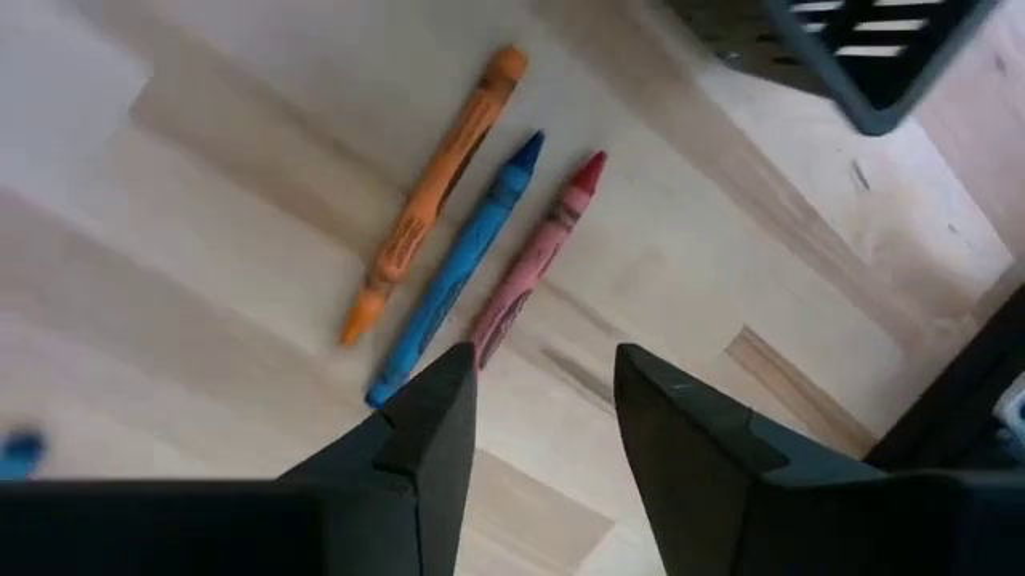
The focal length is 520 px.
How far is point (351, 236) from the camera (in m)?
0.14
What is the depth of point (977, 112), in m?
0.18
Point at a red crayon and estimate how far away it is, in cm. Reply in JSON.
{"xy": [550, 237], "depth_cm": 15.3}
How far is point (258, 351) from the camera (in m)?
0.15
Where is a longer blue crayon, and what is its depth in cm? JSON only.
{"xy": [510, 184], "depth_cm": 14.5}
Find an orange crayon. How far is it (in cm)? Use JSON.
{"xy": [506, 66], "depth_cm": 13.6}
